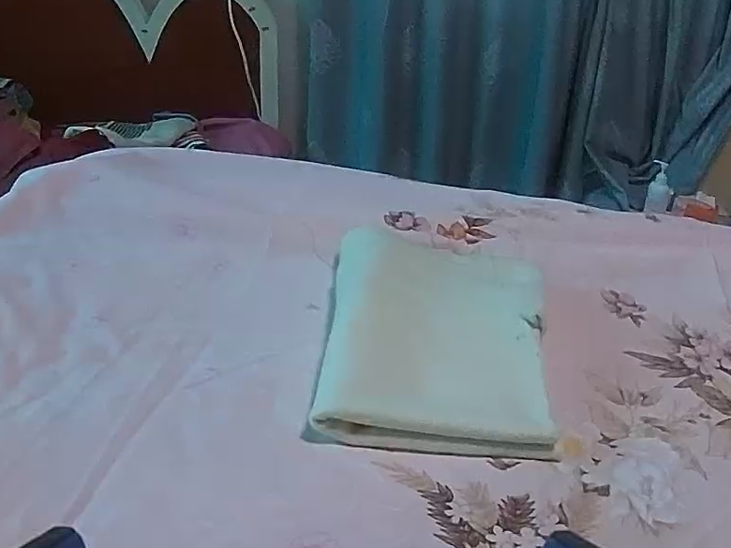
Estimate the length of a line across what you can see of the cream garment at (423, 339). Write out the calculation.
Real size ≈ 17.6 cm
Opposite edges: (325, 329), (542, 353)
Size in pixels = √((542 - 325)² + (353 - 329)²) = 218 px
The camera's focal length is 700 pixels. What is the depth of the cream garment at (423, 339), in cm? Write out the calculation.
Distance from the camera = focal length · real size / size in pixels = 700 · 17.6 / 218 = 56.5 cm
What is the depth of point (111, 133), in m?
1.706
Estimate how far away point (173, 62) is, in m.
1.899
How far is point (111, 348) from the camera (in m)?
0.576
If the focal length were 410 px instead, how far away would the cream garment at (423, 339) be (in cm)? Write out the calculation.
Distance from the camera = focal length · real size / size in pixels = 410 · 17.6 / 218 = 33.1 cm
